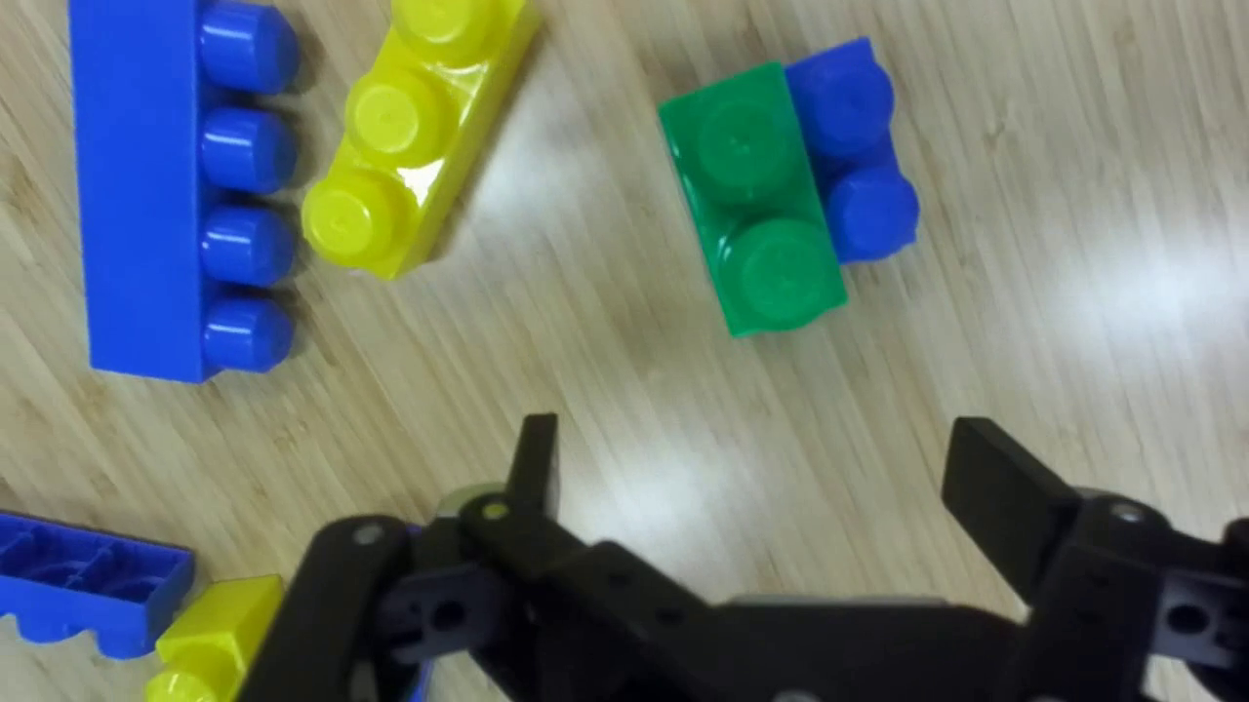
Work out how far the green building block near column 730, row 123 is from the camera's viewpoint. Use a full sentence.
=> The green building block near column 730, row 123 has a depth from the camera of 15.5 cm.
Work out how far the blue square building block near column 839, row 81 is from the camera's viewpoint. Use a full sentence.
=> The blue square building block near column 839, row 81 has a depth from the camera of 18.5 cm.
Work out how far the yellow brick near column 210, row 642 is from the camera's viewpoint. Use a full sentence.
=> The yellow brick near column 210, row 642 has a depth from the camera of 26.4 cm.
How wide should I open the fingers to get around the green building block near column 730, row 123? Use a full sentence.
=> From the image, the width of the green building block near column 730, row 123 is estimated at 3.0 cm.
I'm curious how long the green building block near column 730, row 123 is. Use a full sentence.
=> The object referred to as the green building block near column 730, row 123 is roughly 5.8 cm long.
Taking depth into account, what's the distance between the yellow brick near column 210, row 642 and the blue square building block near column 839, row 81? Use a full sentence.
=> Measured in 3D, the distance from the yellow brick near column 210, row 642 to the blue square building block near column 839, row 81 is 28.5 cm.
